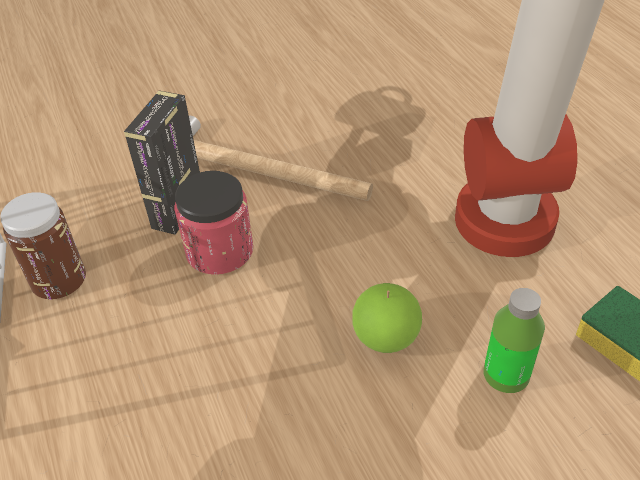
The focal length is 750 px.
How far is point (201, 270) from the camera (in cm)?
94.4
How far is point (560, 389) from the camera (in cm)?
81.7
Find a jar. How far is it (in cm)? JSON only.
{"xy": [43, 245], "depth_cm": 86.1}
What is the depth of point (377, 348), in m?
0.83
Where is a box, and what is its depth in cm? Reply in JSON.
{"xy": [162, 156], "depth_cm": 91.9}
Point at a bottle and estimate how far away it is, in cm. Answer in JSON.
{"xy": [514, 342], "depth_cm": 75.2}
